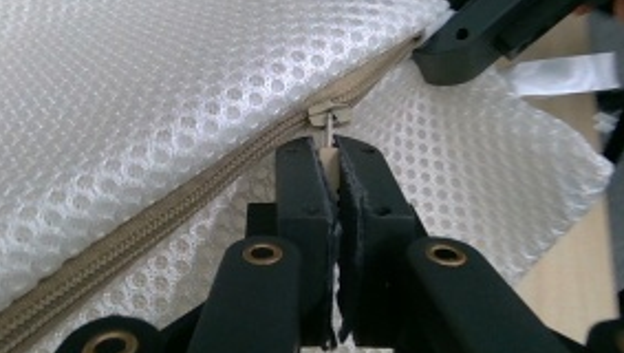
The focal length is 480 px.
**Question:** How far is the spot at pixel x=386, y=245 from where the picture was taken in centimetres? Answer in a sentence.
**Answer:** Seen from the camera, the spot at pixel x=386, y=245 lies at a depth of 7.6 cm.

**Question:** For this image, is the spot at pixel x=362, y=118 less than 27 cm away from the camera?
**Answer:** Yes

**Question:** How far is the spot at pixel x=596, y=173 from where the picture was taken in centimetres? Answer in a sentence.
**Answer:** The spot at pixel x=596, y=173 lies at roughly 12.8 cm from the camera.

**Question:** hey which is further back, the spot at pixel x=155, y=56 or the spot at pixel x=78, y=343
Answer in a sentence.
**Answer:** Of the spot at pixel x=155, y=56 and the spot at pixel x=78, y=343, the one sitting further away is the spot at pixel x=155, y=56.

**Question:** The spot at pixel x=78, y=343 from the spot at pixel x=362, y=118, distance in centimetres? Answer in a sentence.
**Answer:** Measured in 3D, the distance from the spot at pixel x=78, y=343 to the spot at pixel x=362, y=118 is 8.4 cm.

